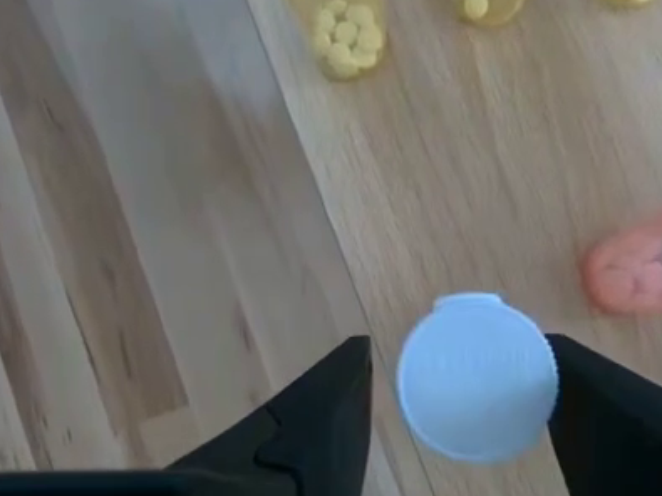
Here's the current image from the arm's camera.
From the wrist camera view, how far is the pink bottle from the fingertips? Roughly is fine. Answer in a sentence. It measures 1 inch.
